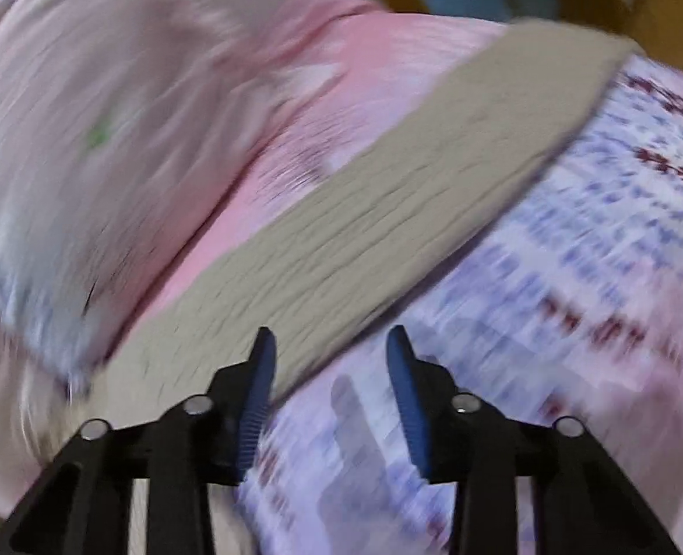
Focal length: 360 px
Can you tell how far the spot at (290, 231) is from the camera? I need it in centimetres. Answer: 24.2 centimetres.
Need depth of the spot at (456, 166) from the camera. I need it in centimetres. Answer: I'd say 18.5 centimetres.
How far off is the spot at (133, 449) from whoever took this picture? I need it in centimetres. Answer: Close to 6.8 centimetres.
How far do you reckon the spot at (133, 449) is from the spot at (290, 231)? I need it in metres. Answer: Best guess: 0.189 metres.
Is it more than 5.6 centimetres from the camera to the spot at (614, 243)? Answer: yes
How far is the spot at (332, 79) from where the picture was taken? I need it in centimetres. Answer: The spot at (332, 79) sits about 29.4 centimetres away.
